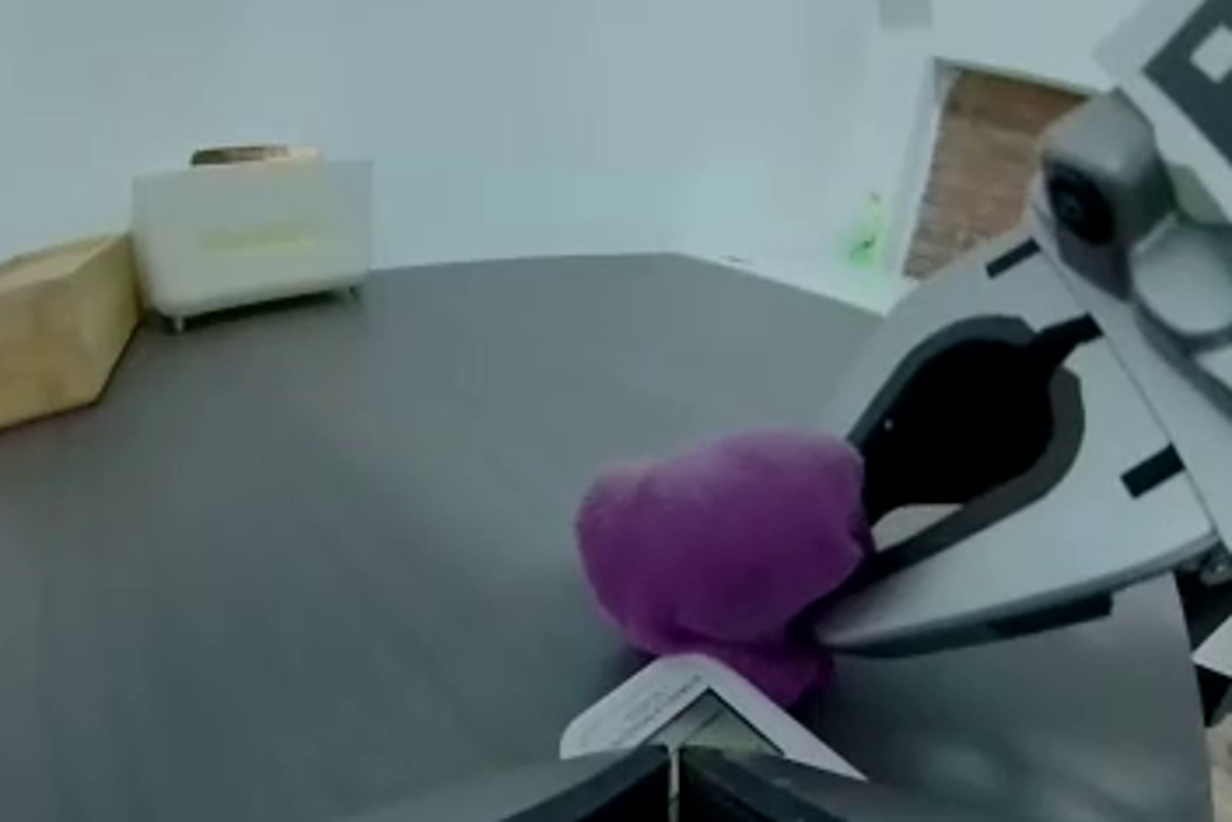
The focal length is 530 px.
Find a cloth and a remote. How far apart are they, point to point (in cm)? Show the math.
Cloth: at (722, 547), depth ≈ 11.2 cm
Remote: at (715, 715), depth ≈ 12.7 cm
Offset in the image plane ≈ 4.5 cm
Depth offset = 12.7 − 11.2 = 1.5 cm
Total distance = √(offset in the image plane² + depth offset²) = √(4.5² + 1.5²) = 4.7 cm
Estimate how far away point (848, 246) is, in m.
1.424
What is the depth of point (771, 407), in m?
0.354
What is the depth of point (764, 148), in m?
1.008
